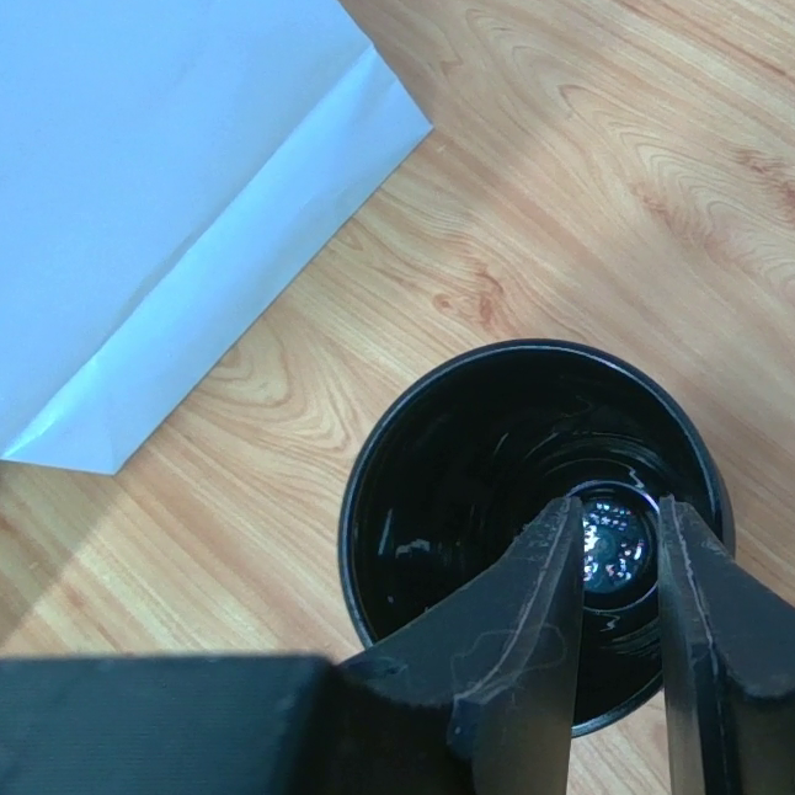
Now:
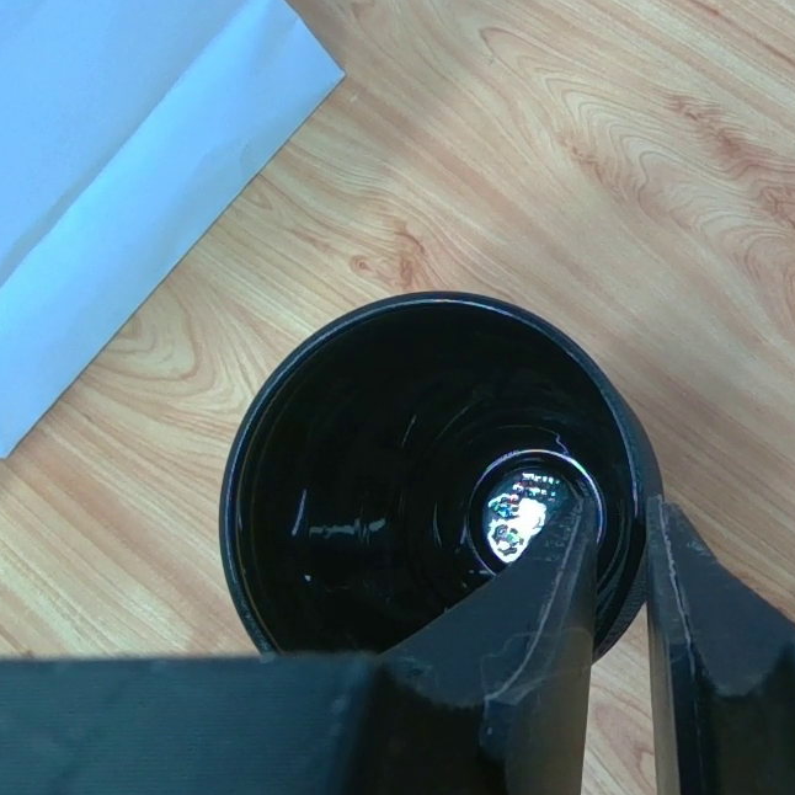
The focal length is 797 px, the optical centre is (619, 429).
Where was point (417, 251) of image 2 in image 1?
[496, 291]
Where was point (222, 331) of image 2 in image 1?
[313, 362]
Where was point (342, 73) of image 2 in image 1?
[431, 126]
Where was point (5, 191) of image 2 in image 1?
[138, 236]
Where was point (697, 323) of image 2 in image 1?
[759, 364]
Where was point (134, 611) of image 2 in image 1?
[225, 620]
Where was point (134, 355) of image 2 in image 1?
[233, 382]
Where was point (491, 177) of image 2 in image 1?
[567, 224]
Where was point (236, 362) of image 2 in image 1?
[326, 391]
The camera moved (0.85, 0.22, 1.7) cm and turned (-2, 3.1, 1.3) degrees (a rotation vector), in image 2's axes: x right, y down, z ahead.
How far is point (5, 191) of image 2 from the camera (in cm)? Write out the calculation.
Match in image 1: (138, 236)
Lens distortion: too large to triangulate
Depth ≈ 24.4 cm
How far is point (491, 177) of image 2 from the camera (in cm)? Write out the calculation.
Match in image 1: (567, 224)
Lens distortion: small
Corrected for the turn = (567, 224) rotated by (2, -3.1, -1.3) degrees = (518, 195)
Disparity in x = 518 - 491 = 27 px
Pixels from centre = 518 - 619 = -101 px
Depth = (focal length · move right - pixels from centre · move ahead) / disparity = (797 · 0.85 - (-101) · 1.7) / 27 = (677.45 - (-171.7)) / 27 = 849.15 / 27 = 31.4 cm
